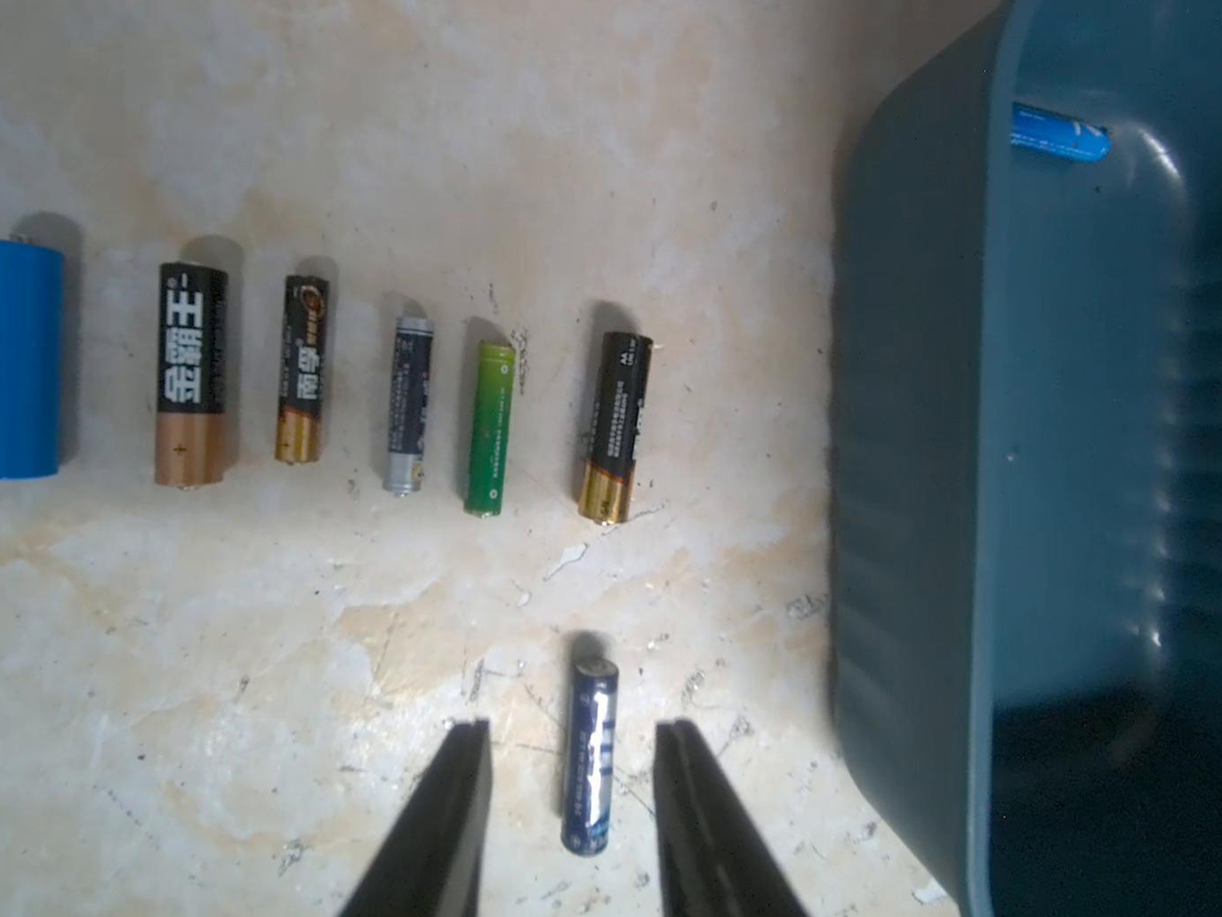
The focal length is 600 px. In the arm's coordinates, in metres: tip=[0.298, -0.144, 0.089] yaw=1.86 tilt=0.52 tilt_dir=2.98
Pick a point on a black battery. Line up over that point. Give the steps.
Black battery: at (594, 671)
Where the gripper would land: (524, 600)
Error right in the picture ≈ 0.019 m
Error up in the picture ≈ -0.018 m
Picture right, in the arm's axes = (cos(yaw), sin(yaw)) = (cos(1.86), sin(1.86)) = (-0.285, 0.958)
Picture up, in the arm's axes = (-sin(yaw), cos(yaw)) = (-0.958, -0.285)
Move = error right × picture right + error up × picture up = 0.019 × (-0.285, 0.958) + (-0.018) × (-0.958, -0.285) = (0.012, 0.023) m
Target = tip + move = (0.298, -0.144) + (0.012, 0.023) = (0.310, -0.121) m
Length of the move = √(0.012² + 0.023²) = 0.026 m
Already lined up (within 0.02 m)? 0.026 ≥ 0.02, so no
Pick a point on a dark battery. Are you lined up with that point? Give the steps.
Dark battery: at (303, 289)
Where the gripper would land: (524, 600)
Error right in the picture ≈ -0.054 m
Error up in the picture ≈ 0.078 m
Picture right, in the arm's axes = (cos(yaw), sin(yaw)) = (cos(1.86), sin(1.86)) = (-0.285, 0.958)
Picture up, in the arm's axes = (-sin(yaw), cos(yaw)) = (-0.958, -0.285)
Move = error right × picture right + error up × picture up = -0.054 × (-0.285, 0.958) + 0.078 × (-0.958, -0.285) = (-0.059, -0.074) m
Target = tip + move = (0.298, -0.144) + (-0.059, -0.074) = (0.239, -0.218) m
Length of the move = √((-0.059)² + (-0.074)²) = 0.095 m
Lined up (within 0.02 m)? 0.095 ≥ 0.02, so no
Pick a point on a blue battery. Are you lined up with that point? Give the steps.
Blue battery: at (19, 267)
Where the gripper would land: (524, 600)
Error right in the picture ≈ -0.111 m
Error up in the picture ≈ 0.080 m
Picture right, in the arm's axes = (cos(yaw), sin(yaw)) = (cos(1.86), sin(1.86)) = (-0.285, 0.958)
Picture up, in the arm's axes = (-sin(yaw), cos(yaw)) = (-0.958, -0.285)
Move = error right × picture right + error up × picture up = -0.111 × (-0.285, 0.958) + 0.080 × (-0.958, -0.285) = (-0.045, -0.129) m
Target = tip + move = (0.298, -0.144) + (-0.045, -0.129) = (0.253, -0.273) m
Length of the move = √((-0.045)² + (-0.129)²) = 0.137 m
Lined up (within 0.02 m)? 0.137 ≥ 0.02, so no
